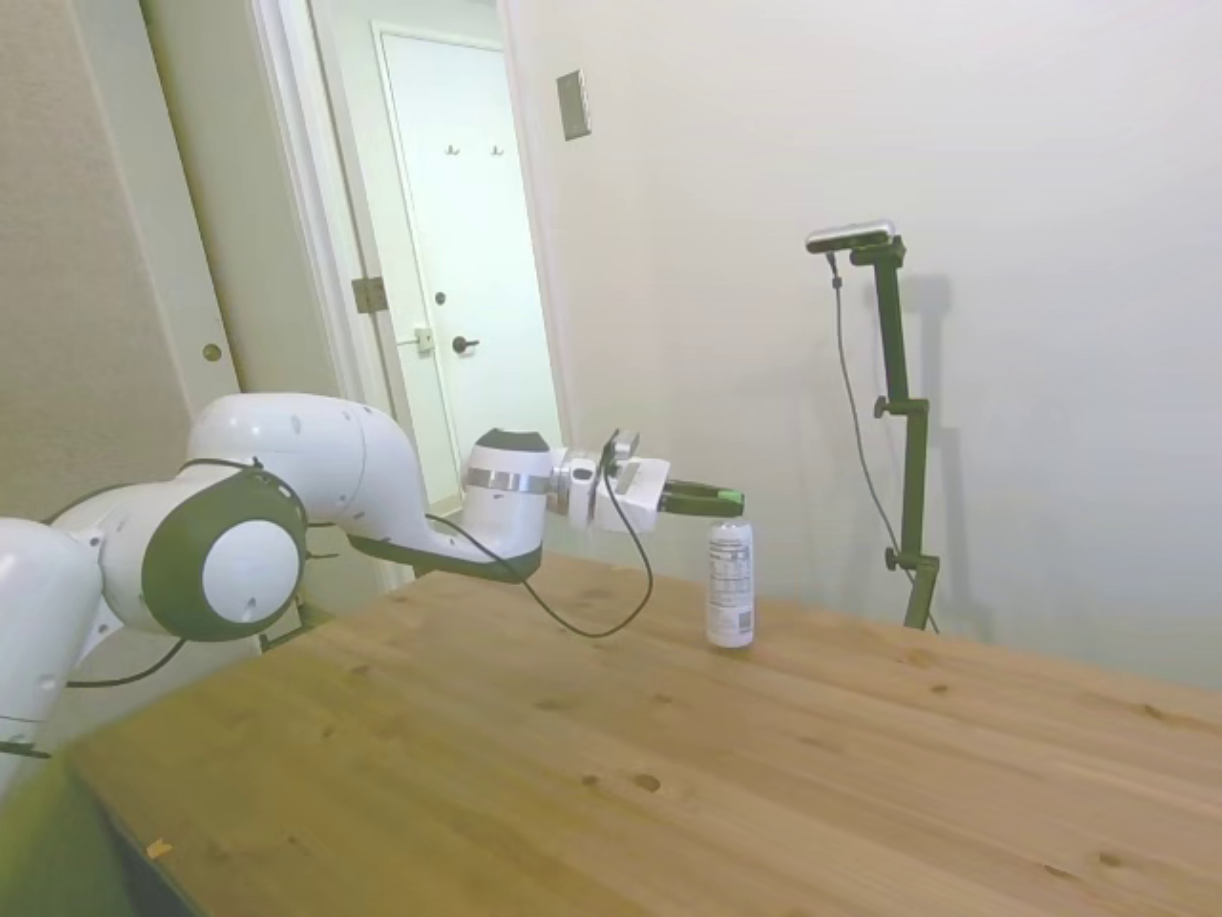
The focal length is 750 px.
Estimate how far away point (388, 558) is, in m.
0.740
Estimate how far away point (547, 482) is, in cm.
86.9
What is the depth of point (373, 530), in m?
0.710
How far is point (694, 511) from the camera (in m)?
0.916
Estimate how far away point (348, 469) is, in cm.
66.3
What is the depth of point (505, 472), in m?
0.838
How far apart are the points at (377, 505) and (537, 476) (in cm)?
20.5
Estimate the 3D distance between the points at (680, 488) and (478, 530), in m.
0.264
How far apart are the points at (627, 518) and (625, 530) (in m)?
0.014
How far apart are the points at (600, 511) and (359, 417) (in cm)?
29.8
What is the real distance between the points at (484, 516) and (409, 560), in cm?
11.3
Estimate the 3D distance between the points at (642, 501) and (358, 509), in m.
0.315
